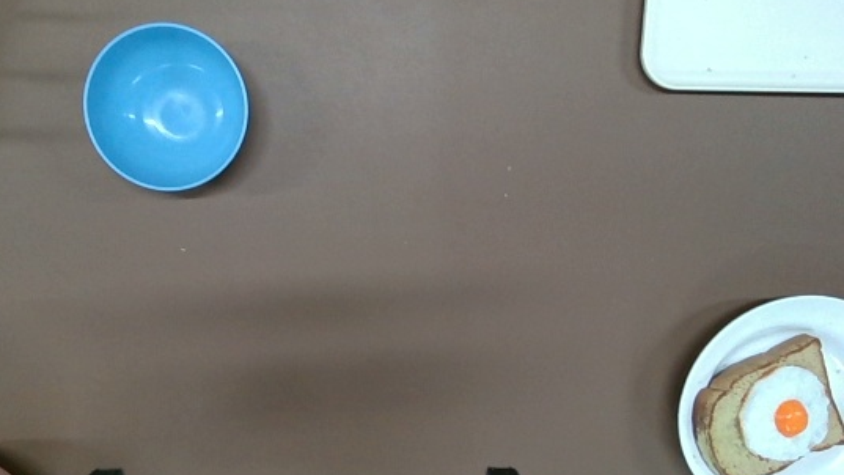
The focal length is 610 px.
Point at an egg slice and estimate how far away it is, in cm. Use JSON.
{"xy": [786, 408], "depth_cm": 54.5}
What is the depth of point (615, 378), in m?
0.584
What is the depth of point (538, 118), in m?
0.549
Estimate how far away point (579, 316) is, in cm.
57.5
